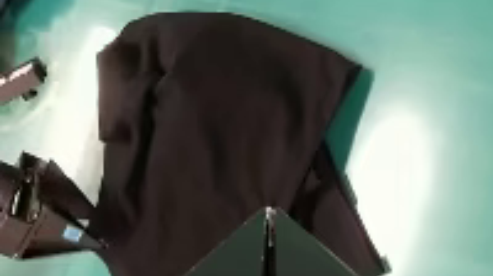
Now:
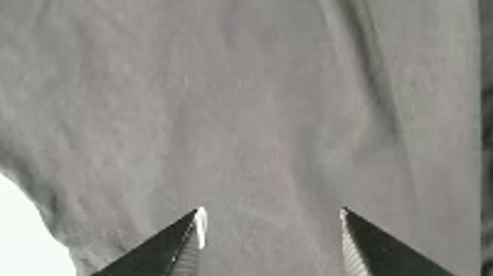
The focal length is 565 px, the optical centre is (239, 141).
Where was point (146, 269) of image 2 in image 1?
on the gripper
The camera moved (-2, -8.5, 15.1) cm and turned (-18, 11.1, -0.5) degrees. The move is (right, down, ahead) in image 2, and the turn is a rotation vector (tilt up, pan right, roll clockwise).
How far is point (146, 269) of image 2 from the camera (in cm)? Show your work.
Same point in image 1: it moves with the camera, so can't triangulate
Depth by eye ~ 12.3 cm
